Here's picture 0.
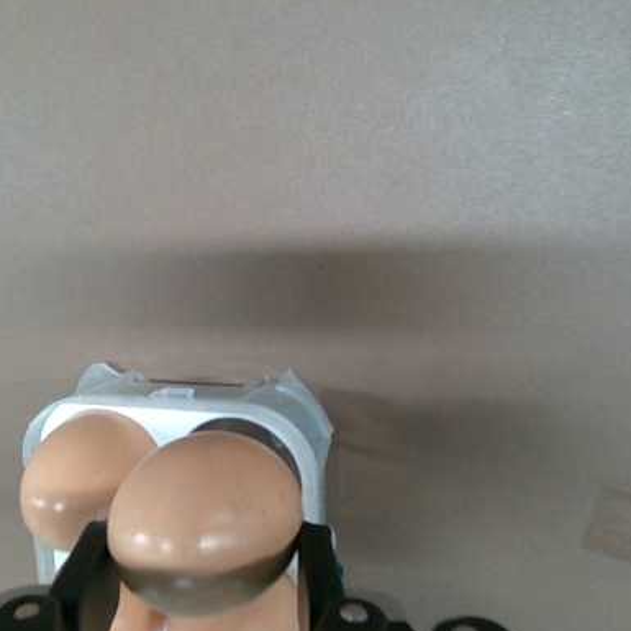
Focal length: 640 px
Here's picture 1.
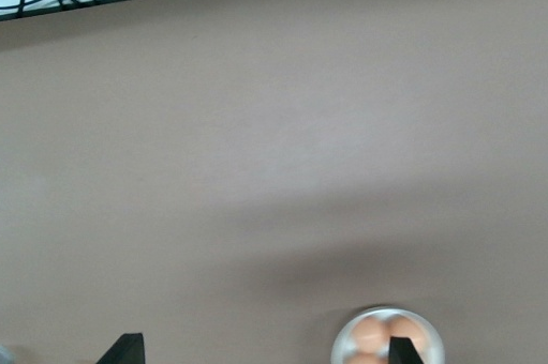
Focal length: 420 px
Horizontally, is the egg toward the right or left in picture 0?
Left.
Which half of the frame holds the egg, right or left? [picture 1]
Right.
